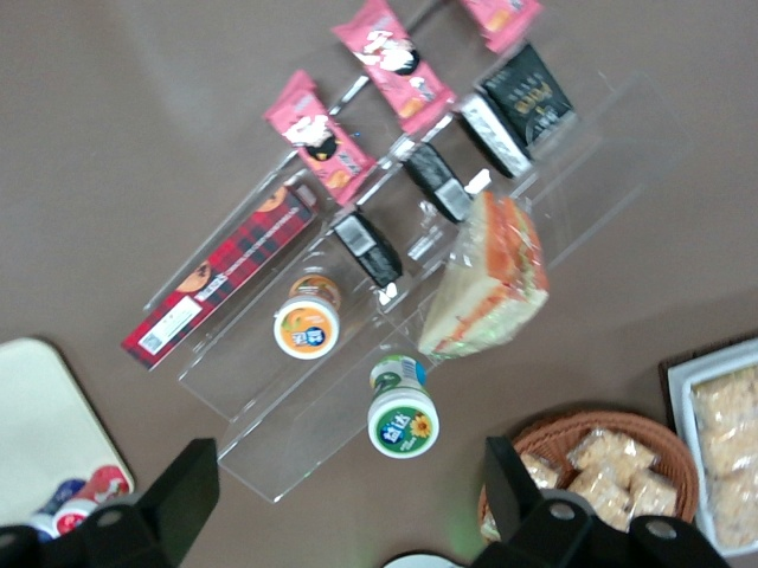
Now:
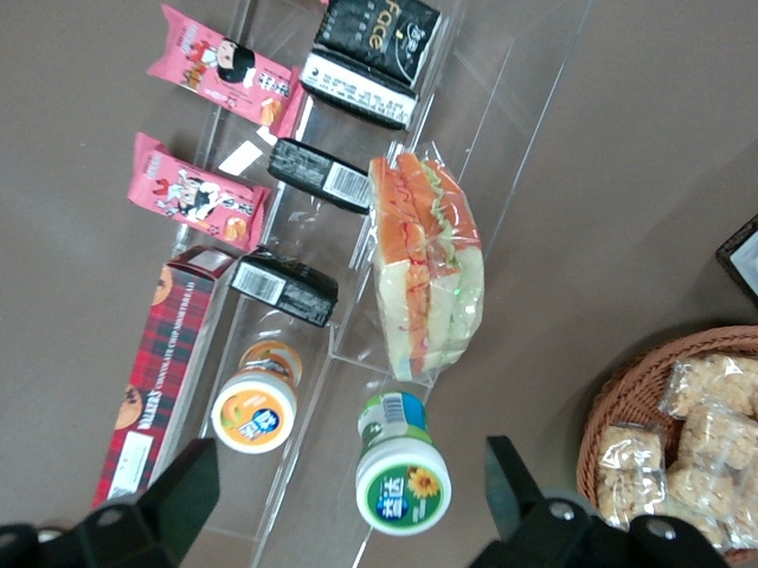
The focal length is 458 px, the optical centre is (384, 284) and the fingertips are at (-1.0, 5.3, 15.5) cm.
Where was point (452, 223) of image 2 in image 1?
[532, 268]
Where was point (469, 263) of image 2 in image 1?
[536, 299]
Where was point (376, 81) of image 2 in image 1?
[510, 136]
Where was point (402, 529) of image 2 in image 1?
[389, 451]
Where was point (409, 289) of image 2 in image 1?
[489, 297]
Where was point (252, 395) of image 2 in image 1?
[315, 314]
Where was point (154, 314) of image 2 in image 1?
[254, 218]
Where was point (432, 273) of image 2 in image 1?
[510, 295]
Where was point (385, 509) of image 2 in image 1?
[386, 433]
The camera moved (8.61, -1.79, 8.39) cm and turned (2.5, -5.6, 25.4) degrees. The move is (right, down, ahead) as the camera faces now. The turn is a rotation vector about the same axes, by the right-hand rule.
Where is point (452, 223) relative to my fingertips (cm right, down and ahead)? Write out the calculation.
Same point in image 1: (532, 268)
Lens distortion: small
Without the rotation = (532, 268) rotated by (-2.5, 5.6, -25.4) degrees = (563, 213)
Shift in x = 563 - 452 = 111 px
Pixels from centre = 563 - 384 = 179 px
Depth = (focal length * move right - pixels from centre * move ahead) / shift = (458 * 8.61 - 179 * 8.39) / 111 = (3943.38 - 1501.81) / 111 = 2441.57 / 111 = 22.0 cm
Right of the camera = (x - centre x) * depth / focal length = (452 - 384) * 22.0 / 458 = 3.3 cm
Down from the camera = (y - centre y) * depth / focal length = (223 - 284) * 22.0 / 458 = -2.9 cm
From the fingertips = (right, down, depth) - fingertips = (3.3, -2.9, 22.0) - (-1.0, 5.3, 15.5) = (4.3, -8.2, 6.5) cm
If I closed now, would that point be between the fingertips? no
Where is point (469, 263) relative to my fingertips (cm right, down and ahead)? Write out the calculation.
Same point in image 1: (536, 299)
Lens distortion: small
Without the rotation = (536, 299) rotated by (-2.5, 5.6, -25.4) degrees = (582, 240)
Shift in x = 582 - 469 = 113 px
Pixels from centre = 582 - 384 = 198 px
Depth = (focal length * move right - pixels from centre * move ahead) / shift = (458 * 8.61 - 198 * 8.39) / 113 = (3943.38 - 1661.22) / 113 = 2282.16 / 113 = 20.2 cm
Right of the camera = (x - centre x) * depth / focal length = (469 - 384) * 20.2 / 458 = 3.7 cm
Down from the camera = (y - centre y) * depth / focal length = (263 - 284) * 20.2 / 458 = -0.9 cm
From the fingertips = (right, down, depth) - fingertips = (3.7, -0.9, 20.2) - (-1.0, 5.3, 15.5) = (4.7, -6.2, 4.7) cm
If I closed now, would that point be between the fingertips? no
